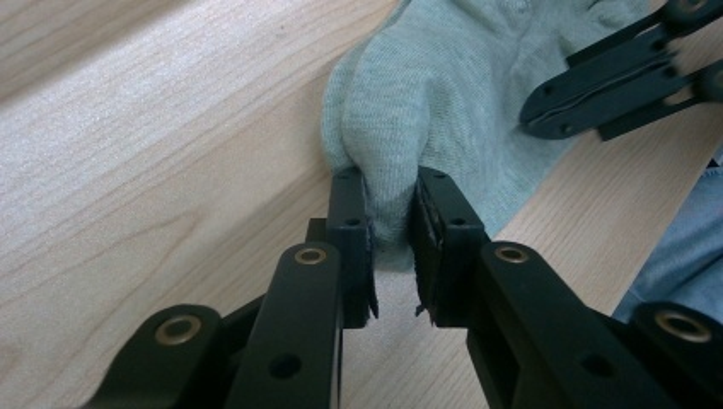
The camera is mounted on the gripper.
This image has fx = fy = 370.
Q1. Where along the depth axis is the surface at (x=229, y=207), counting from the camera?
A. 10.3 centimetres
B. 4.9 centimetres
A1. A

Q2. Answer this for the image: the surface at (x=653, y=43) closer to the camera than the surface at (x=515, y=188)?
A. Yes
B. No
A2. A

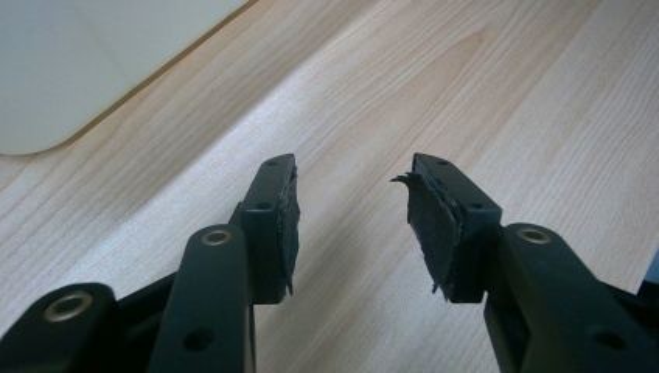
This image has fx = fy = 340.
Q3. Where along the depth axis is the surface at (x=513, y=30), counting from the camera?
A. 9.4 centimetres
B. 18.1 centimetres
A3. B

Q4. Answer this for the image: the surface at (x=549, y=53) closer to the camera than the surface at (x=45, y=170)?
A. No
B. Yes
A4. A

